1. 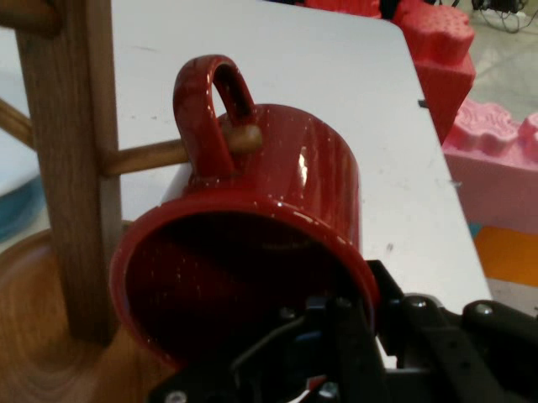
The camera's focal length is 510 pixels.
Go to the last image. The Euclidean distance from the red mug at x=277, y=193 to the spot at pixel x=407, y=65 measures 51.8 centimetres.
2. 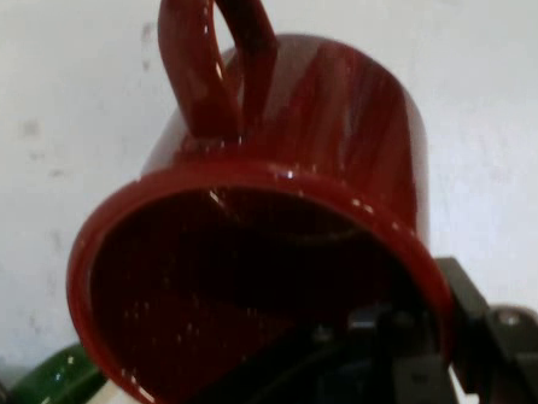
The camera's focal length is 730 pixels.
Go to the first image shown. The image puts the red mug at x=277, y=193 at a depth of 14.5 centimetres.
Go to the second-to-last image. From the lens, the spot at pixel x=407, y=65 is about 61.0 centimetres away.
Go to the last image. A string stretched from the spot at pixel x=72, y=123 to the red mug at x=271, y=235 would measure 14.9 centimetres.
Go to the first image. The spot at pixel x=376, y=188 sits 43.8 centimetres from the camera.
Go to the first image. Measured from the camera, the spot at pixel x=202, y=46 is 57.3 centimetres away.
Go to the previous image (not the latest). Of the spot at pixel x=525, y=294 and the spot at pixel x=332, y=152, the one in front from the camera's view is the spot at pixel x=332, y=152.
